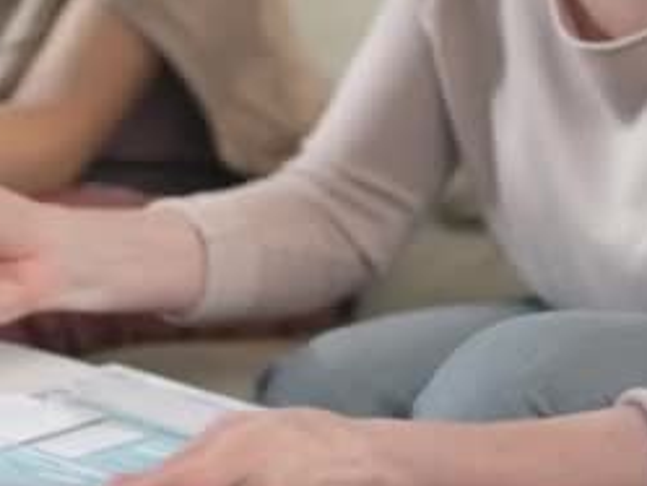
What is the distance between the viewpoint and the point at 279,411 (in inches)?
36.2

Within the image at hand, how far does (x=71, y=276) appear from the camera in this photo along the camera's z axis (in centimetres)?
119

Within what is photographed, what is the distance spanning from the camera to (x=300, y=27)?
1.97m

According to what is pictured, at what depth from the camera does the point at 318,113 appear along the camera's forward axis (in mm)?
1749

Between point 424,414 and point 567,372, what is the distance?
0.09 m

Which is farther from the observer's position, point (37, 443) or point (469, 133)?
point (469, 133)

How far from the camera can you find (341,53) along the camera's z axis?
1944mm

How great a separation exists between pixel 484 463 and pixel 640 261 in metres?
0.29

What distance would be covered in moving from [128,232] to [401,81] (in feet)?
0.69

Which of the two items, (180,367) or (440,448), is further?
(180,367)

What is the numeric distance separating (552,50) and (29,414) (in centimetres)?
39

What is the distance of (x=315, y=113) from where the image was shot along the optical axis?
1.74 m

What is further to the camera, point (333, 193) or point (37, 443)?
point (333, 193)

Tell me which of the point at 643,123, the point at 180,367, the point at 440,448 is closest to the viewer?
the point at 440,448

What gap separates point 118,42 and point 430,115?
367 millimetres

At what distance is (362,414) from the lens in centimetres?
119

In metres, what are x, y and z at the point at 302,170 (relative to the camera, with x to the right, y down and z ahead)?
(-0.01, -0.05, 1.34)

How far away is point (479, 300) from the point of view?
166cm

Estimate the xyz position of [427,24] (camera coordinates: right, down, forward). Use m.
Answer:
(0.07, -0.14, 1.30)

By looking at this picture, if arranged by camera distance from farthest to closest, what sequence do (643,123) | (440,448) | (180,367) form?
(180,367), (643,123), (440,448)

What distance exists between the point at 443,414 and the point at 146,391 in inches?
6.3

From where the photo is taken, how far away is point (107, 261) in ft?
3.97

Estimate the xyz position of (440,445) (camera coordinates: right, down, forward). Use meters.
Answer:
(0.05, 0.09, 0.93)
